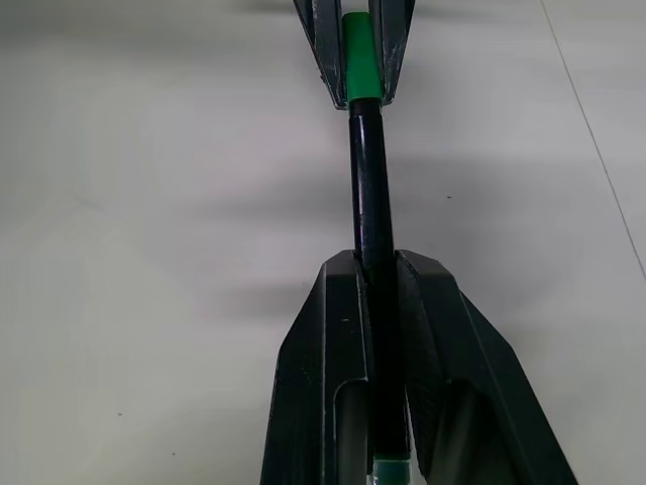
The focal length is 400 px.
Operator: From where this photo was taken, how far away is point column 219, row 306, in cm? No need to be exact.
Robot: 16
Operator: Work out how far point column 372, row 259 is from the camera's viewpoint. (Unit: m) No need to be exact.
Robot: 0.09
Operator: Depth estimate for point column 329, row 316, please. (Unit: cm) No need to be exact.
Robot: 7
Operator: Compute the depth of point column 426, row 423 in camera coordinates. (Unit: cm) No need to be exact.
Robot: 7
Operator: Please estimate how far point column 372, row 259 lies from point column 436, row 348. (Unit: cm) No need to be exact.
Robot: 3
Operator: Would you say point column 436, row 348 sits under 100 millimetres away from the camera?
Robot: Yes
